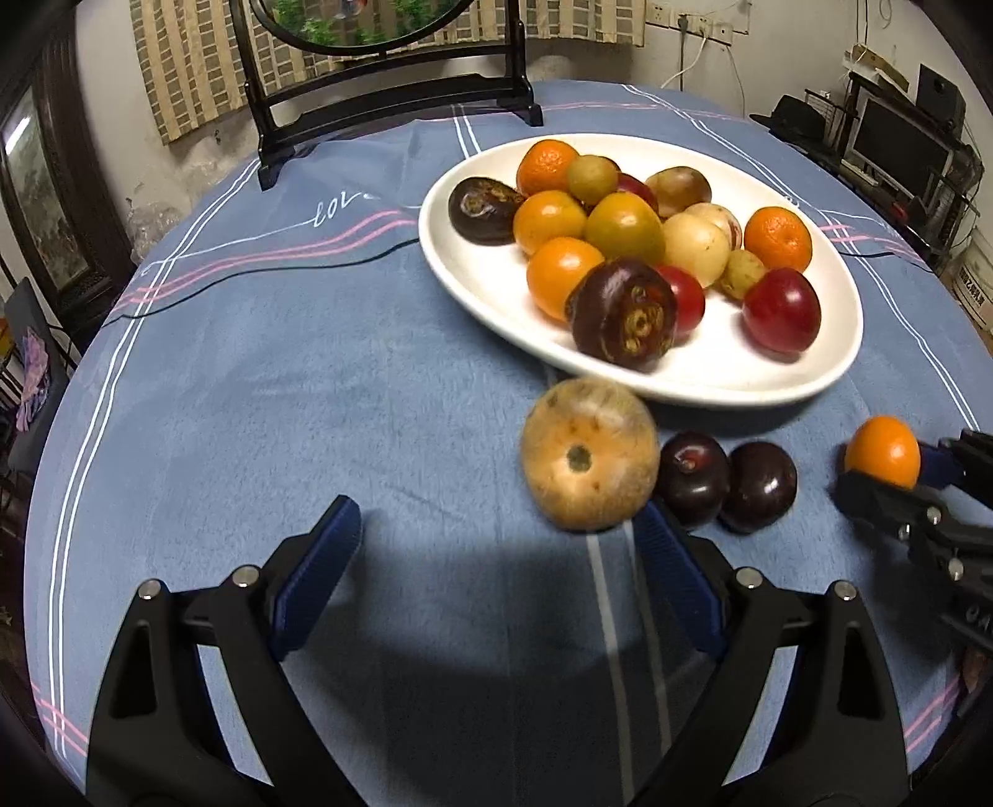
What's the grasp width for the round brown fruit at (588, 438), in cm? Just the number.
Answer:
4.0
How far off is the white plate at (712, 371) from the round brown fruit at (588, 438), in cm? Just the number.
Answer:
8.2
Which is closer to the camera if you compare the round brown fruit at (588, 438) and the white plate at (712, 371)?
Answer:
round brown fruit
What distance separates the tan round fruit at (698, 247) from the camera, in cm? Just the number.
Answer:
14.9
